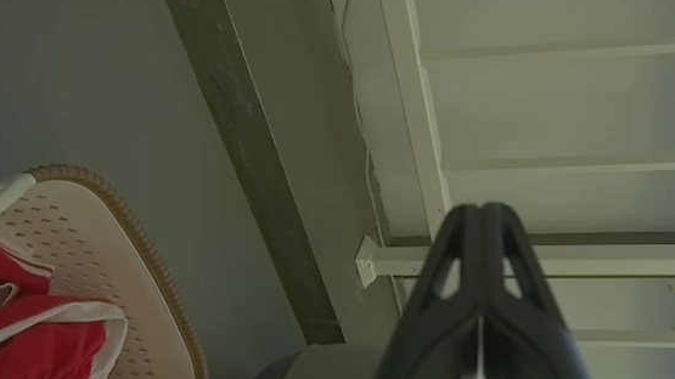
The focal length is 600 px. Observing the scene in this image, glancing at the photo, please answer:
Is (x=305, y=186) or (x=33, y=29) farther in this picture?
(x=305, y=186)

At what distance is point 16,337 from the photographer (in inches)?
18.23

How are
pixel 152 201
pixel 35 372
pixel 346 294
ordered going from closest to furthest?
pixel 35 372
pixel 152 201
pixel 346 294

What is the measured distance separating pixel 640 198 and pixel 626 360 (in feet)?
1.186

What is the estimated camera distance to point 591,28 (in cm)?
98.0

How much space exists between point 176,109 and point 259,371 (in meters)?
0.368

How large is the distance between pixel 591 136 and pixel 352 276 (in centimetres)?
53.5

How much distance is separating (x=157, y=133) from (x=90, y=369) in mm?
327

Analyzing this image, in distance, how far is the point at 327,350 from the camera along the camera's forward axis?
817mm

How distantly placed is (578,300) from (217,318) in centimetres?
79.9

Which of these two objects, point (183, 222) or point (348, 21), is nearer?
point (183, 222)

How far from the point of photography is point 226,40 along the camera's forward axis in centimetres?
77.4

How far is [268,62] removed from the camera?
83.3 centimetres

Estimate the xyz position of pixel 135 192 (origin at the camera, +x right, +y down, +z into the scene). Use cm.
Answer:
(-21.8, 0.3, 70.7)

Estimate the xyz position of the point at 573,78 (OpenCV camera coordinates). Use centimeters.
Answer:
(43.3, -20.8, 103.9)

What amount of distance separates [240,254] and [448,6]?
0.564m

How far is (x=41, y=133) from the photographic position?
23.58 inches

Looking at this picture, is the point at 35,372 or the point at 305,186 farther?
the point at 305,186

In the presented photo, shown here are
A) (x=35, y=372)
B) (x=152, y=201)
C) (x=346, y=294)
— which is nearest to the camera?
(x=35, y=372)

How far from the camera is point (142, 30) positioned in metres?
0.727

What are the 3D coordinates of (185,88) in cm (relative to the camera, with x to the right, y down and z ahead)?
(-18.6, -12.8, 79.2)

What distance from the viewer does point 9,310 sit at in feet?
1.580

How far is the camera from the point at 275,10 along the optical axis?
859 mm
